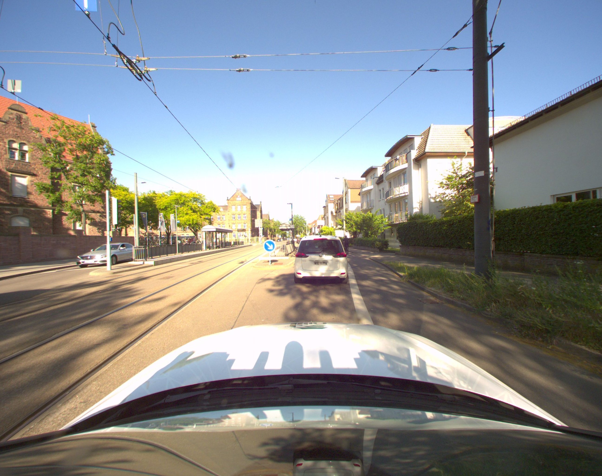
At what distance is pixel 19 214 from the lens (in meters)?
26.2

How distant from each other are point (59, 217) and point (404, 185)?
141 feet

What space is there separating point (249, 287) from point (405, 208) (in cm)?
2120

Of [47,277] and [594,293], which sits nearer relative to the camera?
[594,293]

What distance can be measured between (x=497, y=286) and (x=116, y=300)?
9.04 m

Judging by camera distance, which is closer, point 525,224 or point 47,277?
point 525,224

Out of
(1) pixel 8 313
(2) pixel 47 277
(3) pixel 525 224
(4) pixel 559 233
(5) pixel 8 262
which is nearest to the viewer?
(1) pixel 8 313

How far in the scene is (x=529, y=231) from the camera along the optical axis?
7319mm

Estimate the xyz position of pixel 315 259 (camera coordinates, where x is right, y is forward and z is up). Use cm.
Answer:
(33, 702, -71)

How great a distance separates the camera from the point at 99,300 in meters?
6.12

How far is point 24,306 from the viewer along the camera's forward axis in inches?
225

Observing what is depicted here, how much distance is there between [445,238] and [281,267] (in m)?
8.51

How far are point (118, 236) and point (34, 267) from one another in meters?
13.7

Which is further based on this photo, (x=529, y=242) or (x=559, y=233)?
(x=529, y=242)

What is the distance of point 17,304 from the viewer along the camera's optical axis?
6001 mm

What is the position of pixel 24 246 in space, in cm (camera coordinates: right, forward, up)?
(-2039, 1635, -71)

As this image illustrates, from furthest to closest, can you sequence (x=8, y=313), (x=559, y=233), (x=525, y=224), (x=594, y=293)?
(x=525, y=224), (x=559, y=233), (x=8, y=313), (x=594, y=293)

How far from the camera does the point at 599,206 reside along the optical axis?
5889 millimetres

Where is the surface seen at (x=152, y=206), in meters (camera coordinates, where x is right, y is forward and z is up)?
(-37.00, 54.37, 7.30)

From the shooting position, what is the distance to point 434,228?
1210 centimetres

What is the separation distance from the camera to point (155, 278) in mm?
9490

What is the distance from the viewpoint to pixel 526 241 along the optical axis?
753cm

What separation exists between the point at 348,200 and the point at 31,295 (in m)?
45.1
